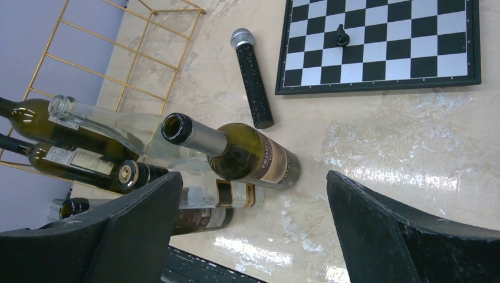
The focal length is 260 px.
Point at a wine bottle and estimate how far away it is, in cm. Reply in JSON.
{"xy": [247, 157], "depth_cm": 30.3}
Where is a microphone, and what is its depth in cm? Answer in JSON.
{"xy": [242, 38], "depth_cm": 53.7}
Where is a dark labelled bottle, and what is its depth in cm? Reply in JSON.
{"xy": [70, 165], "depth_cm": 53.5}
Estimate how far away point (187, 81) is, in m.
0.64
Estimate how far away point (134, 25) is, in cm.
80.0
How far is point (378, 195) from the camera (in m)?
0.10
